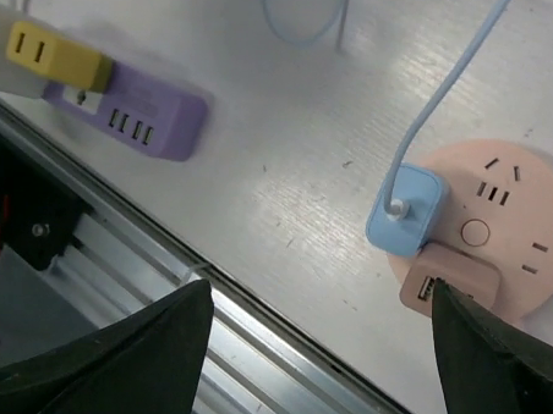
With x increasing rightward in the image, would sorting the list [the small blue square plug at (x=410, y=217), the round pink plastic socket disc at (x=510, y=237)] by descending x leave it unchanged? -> no
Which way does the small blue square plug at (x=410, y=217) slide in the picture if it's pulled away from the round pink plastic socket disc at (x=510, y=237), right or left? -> left
